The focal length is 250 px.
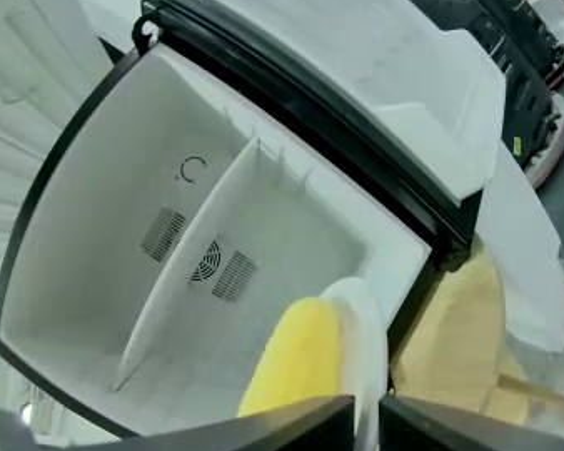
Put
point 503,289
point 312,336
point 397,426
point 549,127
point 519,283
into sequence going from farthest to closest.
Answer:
1. point 549,127
2. point 519,283
3. point 503,289
4. point 312,336
5. point 397,426

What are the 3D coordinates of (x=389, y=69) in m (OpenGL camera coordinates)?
(0.117, 0.200, -0.280)

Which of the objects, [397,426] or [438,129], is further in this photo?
[438,129]

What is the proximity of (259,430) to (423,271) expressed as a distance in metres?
0.29

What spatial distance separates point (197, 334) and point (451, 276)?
0.44m

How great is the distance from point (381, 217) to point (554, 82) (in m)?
1.48

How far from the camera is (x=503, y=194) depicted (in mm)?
396

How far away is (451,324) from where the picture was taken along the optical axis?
22.8cm

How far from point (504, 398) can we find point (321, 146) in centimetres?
67.5

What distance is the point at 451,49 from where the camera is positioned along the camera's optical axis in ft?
1.08

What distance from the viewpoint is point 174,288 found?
369 mm

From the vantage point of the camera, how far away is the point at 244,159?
325 millimetres

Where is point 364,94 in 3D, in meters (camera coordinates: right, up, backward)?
(0.075, 0.136, -0.241)

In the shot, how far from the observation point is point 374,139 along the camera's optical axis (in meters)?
0.24

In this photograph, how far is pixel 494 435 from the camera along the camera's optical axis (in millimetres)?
38

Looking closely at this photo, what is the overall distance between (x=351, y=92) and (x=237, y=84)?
0.12 m

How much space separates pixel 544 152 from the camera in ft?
1.83

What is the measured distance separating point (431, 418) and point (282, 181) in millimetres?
374

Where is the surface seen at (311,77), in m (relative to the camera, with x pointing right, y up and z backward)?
(0.020, 0.142, -0.236)

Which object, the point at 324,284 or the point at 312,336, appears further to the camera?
the point at 324,284

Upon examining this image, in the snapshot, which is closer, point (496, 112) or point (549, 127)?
point (496, 112)

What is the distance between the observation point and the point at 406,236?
0.29 m

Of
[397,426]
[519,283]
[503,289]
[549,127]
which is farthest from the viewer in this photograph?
[549,127]
